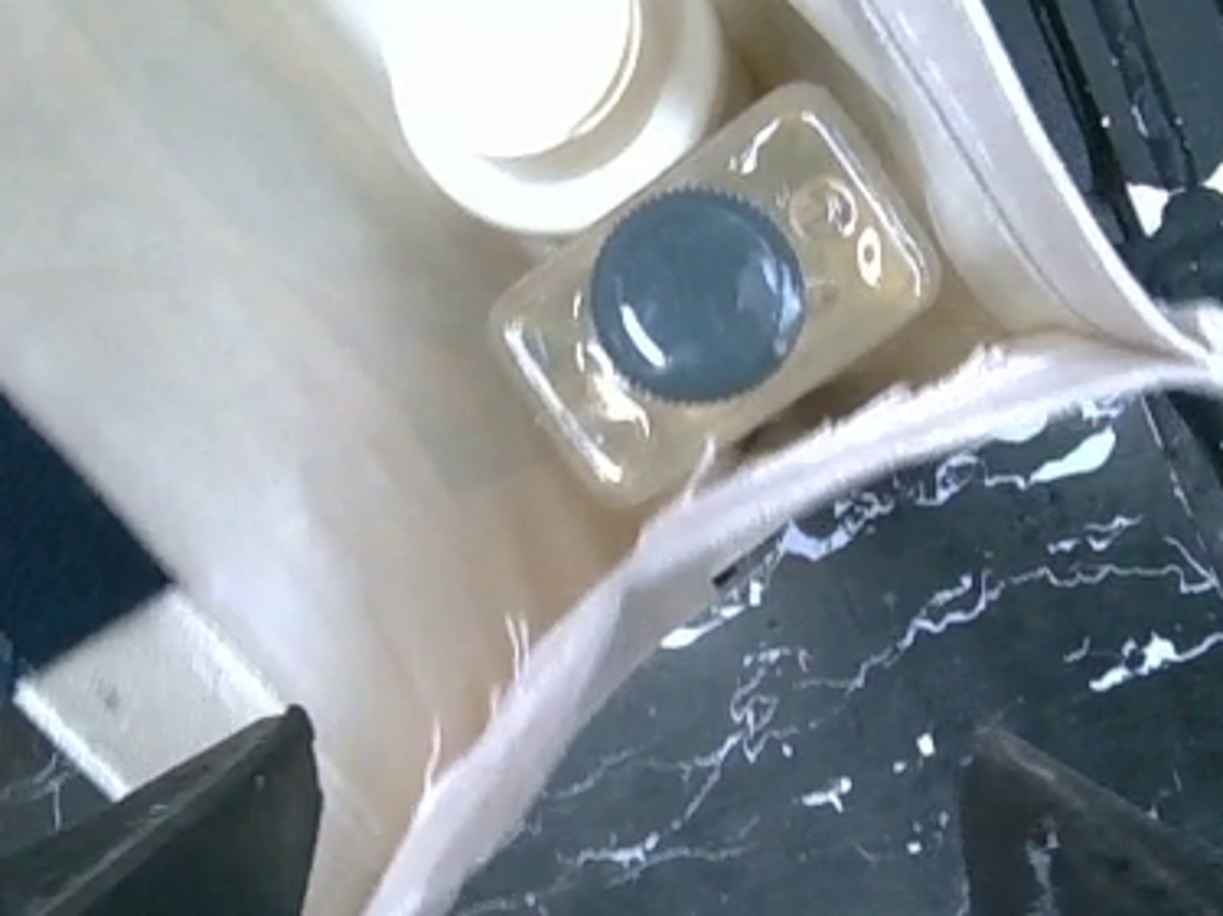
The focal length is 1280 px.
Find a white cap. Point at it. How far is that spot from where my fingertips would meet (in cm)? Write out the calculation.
Where the fingertips would meet: pixel (632, 755), depth ≈ 14.9 cm
White cap: pixel (516, 30), depth ≈ 22.6 cm
Ahead = object depth - fingertip depth = 22.6 - 14.9 = 7.7 cm
Right of the fingertips ≈ -2.1 cm
Down from the fingertips ≈ -11.9 cm
Distance = √(ahead² + right² + down²) = √(7.7² + (-2.1)² + (-11.9)²) = 14.3 cm
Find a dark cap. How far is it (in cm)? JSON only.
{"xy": [706, 291], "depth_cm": 20.7}
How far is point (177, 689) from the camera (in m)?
0.18
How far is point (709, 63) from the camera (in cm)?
25.1
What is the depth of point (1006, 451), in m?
0.38
